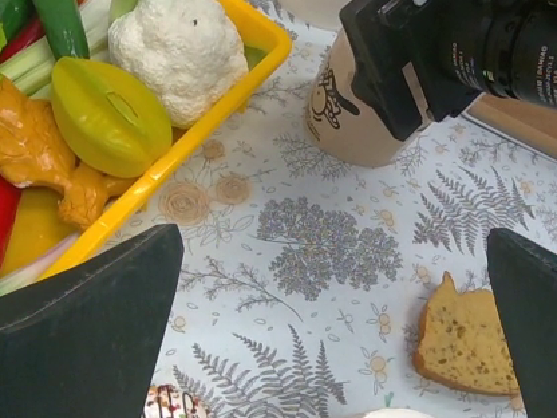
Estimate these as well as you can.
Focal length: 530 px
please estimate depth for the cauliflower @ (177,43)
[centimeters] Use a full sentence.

Seen from the camera, the cauliflower @ (177,43) lies at a depth of 37.7 cm.

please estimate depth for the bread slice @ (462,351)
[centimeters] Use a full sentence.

Seen from the camera, the bread slice @ (462,351) lies at a depth of 41.9 cm.

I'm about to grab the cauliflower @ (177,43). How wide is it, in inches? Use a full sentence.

The breadth of the cauliflower @ (177,43) is about 3.5 in.

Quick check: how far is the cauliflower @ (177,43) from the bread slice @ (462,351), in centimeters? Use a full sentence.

Measured in 3D, the distance from the cauliflower @ (177,43) to the bread slice @ (462,351) is 32.2 cm.

